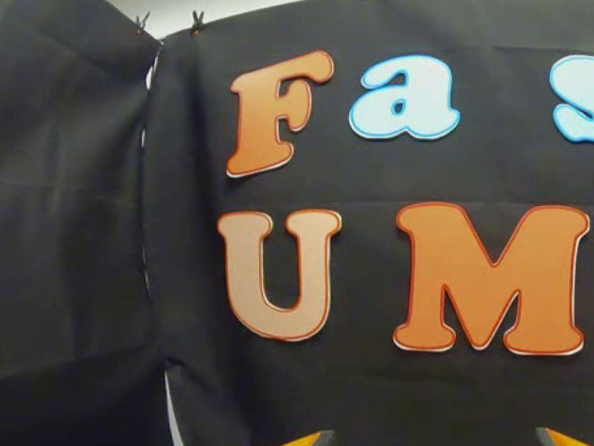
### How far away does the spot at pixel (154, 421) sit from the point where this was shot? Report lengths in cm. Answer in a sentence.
The range from the camera to the spot at pixel (154, 421) is 97.3 cm.

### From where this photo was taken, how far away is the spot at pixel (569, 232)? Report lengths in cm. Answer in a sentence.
The range from the camera to the spot at pixel (569, 232) is 60.8 cm.

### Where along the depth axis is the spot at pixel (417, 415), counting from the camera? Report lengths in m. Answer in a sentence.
The depth of the spot at pixel (417, 415) is 0.709 m.

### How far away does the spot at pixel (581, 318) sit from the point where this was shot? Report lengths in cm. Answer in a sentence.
In this image, the depth of the spot at pixel (581, 318) is roughly 57.1 cm.

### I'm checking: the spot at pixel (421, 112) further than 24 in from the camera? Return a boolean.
true

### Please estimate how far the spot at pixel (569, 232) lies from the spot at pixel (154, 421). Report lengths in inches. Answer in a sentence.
From the spot at pixel (569, 232) to the spot at pixel (154, 421) it is 44.2 in.

